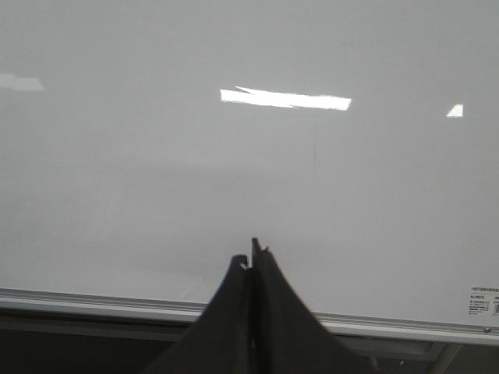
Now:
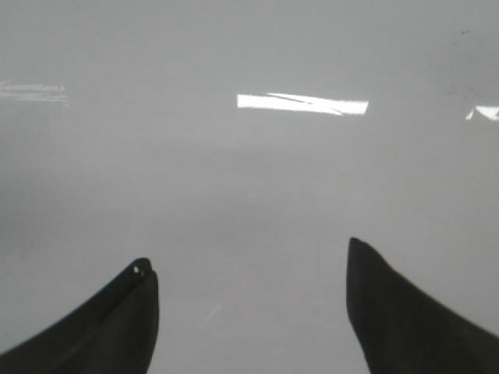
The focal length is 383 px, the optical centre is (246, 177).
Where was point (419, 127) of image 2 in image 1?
out of view
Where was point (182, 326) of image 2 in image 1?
[149, 226]
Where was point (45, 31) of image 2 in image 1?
out of view
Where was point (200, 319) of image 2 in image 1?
[172, 217]
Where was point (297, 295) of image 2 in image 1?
[287, 188]
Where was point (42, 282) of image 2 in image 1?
out of view
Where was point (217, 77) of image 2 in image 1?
out of view
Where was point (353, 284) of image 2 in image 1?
on the gripper
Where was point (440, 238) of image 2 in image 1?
[454, 119]
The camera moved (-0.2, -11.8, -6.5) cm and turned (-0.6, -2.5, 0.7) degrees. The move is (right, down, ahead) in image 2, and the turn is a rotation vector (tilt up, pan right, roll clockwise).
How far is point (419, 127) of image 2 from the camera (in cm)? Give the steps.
In image 1: out of view, so can't triangulate
Depth by eye ≈ 38.9 cm
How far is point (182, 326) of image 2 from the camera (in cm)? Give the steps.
In image 1: (149, 226)
Lens distortion: small
Corrected for the turn = (149, 226) rotated by (0.6, 2.5, -0.7) degrees = (167, 223)
Disparity in y = 223 - 326 = -103 px
Pixels from centre = 223 - 177 = 46 px
Depth = (focal length · move down - pixels from centre · move ahead) / disparity = (383 · (-11.8) - 46 · (-6.5)) / (-103) = (-4519.4 - (-299)) / (-103) = -4220.4 / (-103) = 41.0 cm
